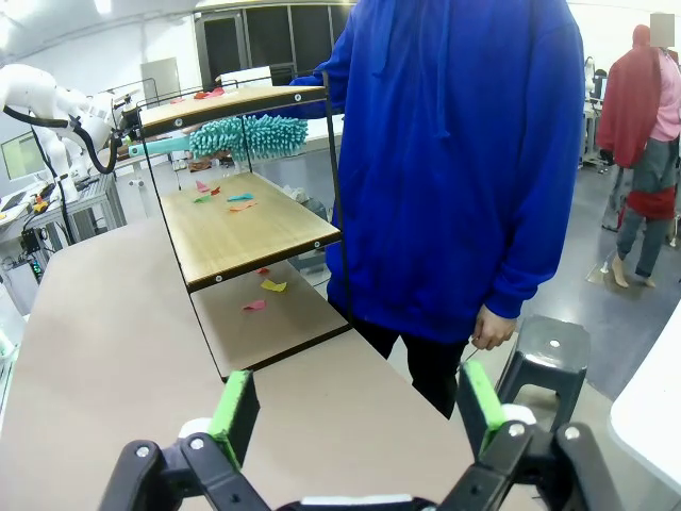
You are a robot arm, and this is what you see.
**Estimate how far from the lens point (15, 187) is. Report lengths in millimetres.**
2096 mm, roughly.

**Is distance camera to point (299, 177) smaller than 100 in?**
No.

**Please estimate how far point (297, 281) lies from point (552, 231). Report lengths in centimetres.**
Estimated: 44.3 cm.

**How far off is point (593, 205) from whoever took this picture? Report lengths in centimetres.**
280.1 cm.

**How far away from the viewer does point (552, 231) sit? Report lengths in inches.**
Approximately 18.8 in.

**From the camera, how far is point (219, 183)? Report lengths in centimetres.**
Depth: 74.0 cm.

